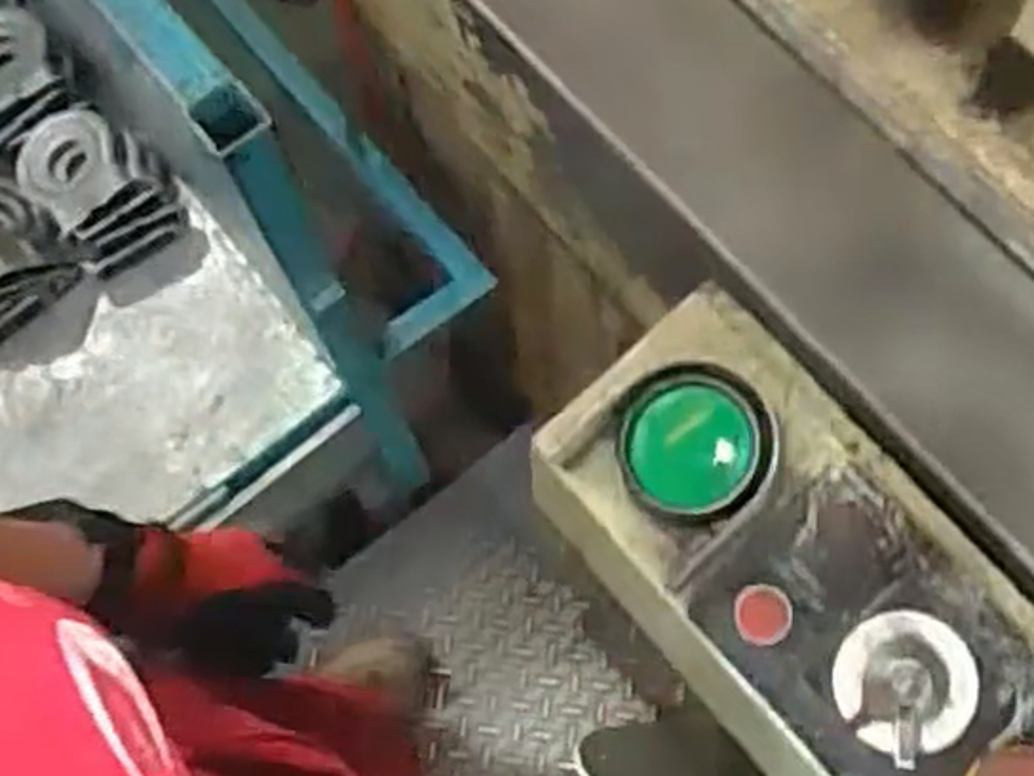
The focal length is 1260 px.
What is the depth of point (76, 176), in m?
1.067
